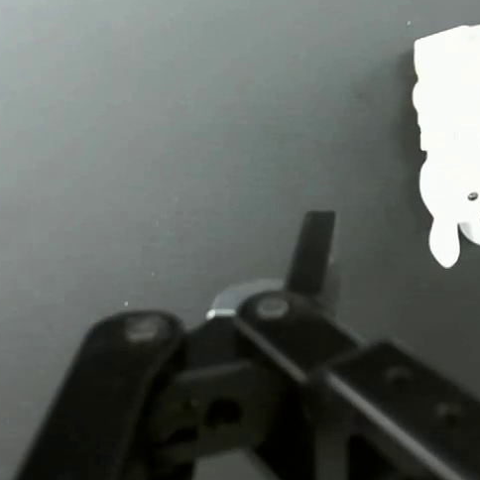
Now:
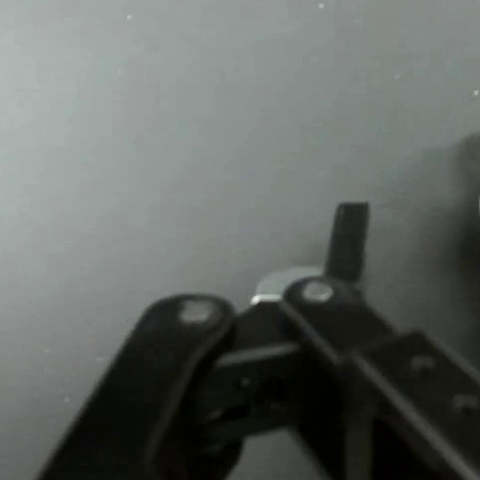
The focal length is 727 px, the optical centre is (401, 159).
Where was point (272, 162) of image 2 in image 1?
[276, 68]
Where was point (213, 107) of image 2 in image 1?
[236, 34]
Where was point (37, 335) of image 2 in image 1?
[133, 182]
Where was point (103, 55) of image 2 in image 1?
[159, 0]
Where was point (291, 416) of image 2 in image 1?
on the gripper
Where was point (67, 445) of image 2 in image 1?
on the gripper
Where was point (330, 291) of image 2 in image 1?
on the gripper
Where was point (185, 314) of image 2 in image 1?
on the gripper
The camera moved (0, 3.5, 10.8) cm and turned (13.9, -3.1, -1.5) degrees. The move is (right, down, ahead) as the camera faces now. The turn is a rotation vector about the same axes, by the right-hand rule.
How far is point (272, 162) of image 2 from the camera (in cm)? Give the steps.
Match in image 1: (276, 68)
Lens distortion: small
With the camera's turn undone = (276, 68) rotated by (-13.9, 3.1, 1.5) degrees = (317, 243)
Parallax in y = 243 − 162 = 81 px
Pixels from centre = 243 − 159 = 84 px
Depth = (focal length × move down − pixels from centre × move ahead) / parallax = (727 × 3.5 − 84 × 10.8) / 81 = (2544.5 − 907.2) / 81 = 1637.3 / 81 = 20.2 cm
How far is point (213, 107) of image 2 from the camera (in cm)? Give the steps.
Match in image 1: (236, 34)
Lens distortion: small
With the camera's turn undone = (236, 34) rotated by (-13.9, 3.1, 1.5) degrees = (280, 208)
Parallax in y = 208 − 107 = 101 px
Pixels from centre = 208 − 159 = 49 px
Depth = (focal length × move down − pixels from centre × move ahead) / parallax = (727 × 3.5 − 49 × 10.8) / 101 = (2544.5 − 529.2) / 101 = 2015.3 / 101 = 20.0 cm
